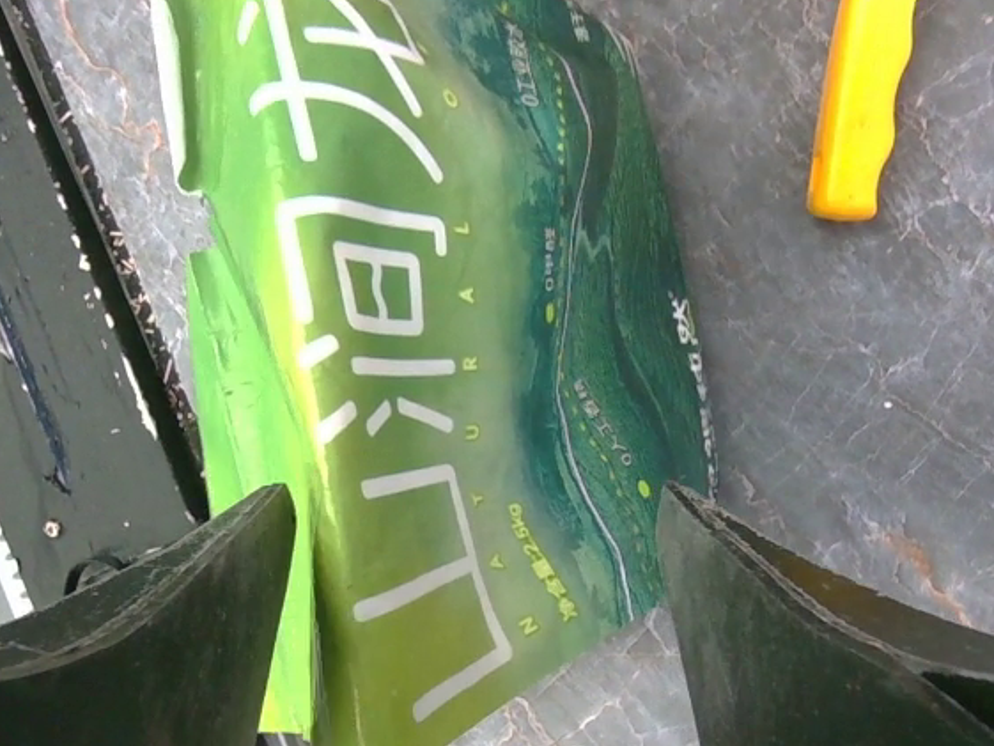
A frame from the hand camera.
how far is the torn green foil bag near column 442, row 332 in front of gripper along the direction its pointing 2.6 cm
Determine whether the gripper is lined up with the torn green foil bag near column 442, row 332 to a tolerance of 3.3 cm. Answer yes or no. Yes
